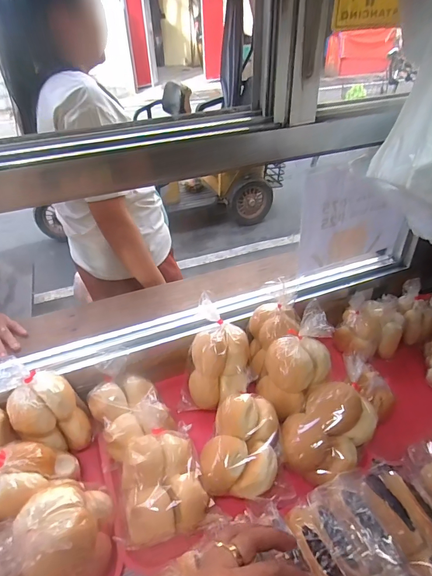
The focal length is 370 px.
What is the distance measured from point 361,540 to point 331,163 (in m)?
0.556

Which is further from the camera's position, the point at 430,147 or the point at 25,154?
the point at 25,154

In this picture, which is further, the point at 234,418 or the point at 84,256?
the point at 84,256

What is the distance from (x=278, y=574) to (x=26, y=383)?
0.452m

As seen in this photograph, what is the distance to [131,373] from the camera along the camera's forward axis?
67.6 centimetres

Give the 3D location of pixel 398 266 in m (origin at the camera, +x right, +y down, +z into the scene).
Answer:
(0.421, -0.050, 0.860)

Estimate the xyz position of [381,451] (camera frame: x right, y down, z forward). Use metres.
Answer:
(0.275, 0.271, 0.616)

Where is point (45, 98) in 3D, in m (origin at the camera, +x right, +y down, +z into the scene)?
(-0.399, -0.442, 0.876)

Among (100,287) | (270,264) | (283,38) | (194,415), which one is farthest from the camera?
(100,287)

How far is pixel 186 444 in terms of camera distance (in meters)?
0.571

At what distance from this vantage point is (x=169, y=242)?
1179mm

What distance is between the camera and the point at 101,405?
624mm

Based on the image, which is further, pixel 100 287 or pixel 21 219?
pixel 21 219

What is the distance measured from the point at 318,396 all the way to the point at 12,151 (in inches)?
23.52

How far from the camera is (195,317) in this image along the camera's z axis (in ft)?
2.247

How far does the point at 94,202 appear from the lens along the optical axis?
0.943 meters

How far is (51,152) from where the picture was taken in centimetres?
56.8

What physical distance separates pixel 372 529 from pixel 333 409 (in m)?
0.160

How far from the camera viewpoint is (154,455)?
53.9 cm

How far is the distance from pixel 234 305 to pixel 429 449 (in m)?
0.388

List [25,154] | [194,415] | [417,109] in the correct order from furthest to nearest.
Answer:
[194,415] → [25,154] → [417,109]

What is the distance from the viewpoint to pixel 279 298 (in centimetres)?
66.9

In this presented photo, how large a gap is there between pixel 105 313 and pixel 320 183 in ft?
1.779
